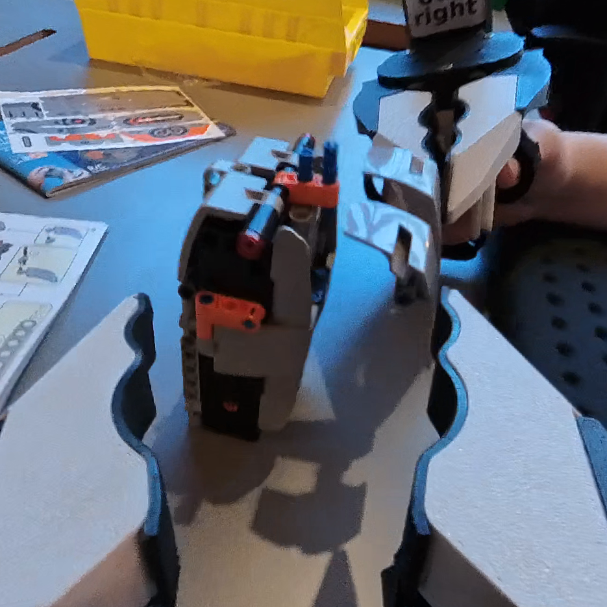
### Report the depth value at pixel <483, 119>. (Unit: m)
Approx. 0.221 meters

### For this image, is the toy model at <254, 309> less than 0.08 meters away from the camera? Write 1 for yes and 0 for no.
0

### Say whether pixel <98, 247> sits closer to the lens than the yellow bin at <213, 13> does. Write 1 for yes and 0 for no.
1

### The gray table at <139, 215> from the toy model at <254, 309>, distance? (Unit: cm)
Approx. 22.0 centimeters

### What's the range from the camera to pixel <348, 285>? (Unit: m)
Approx. 0.327 meters

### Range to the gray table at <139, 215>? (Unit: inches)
Approx. 14.2 inches

